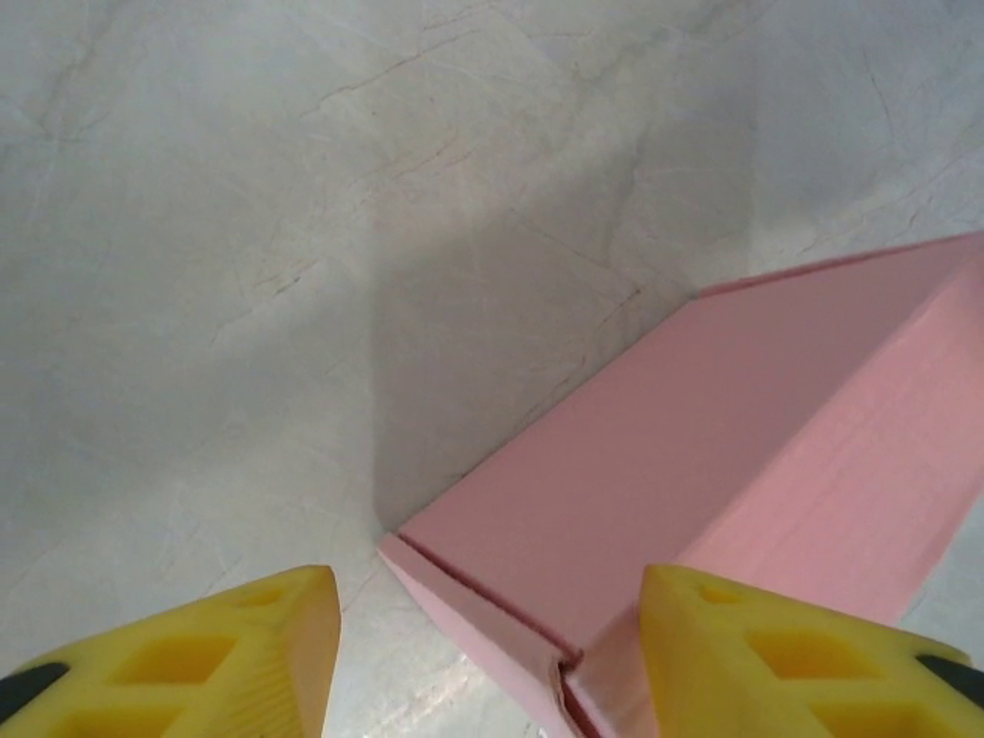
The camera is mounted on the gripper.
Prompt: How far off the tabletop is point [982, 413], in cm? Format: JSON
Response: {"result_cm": 10.2}

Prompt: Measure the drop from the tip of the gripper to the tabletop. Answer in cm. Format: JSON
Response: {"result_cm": 9.7}

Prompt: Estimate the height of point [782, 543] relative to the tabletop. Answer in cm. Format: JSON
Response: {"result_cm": 10.2}

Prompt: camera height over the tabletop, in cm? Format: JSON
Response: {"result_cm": 18.5}

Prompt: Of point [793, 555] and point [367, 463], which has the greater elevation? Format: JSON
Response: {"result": "point [793, 555]"}

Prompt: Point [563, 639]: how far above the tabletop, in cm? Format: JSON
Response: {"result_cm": 9.6}

